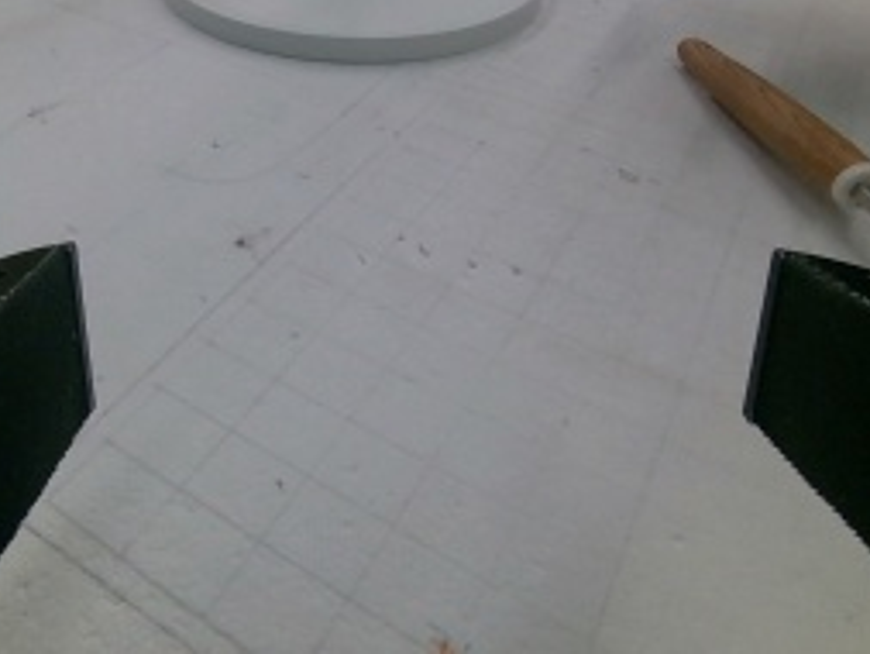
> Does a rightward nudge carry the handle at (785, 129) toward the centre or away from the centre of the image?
Away from the centre.
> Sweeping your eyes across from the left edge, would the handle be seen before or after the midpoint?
After.
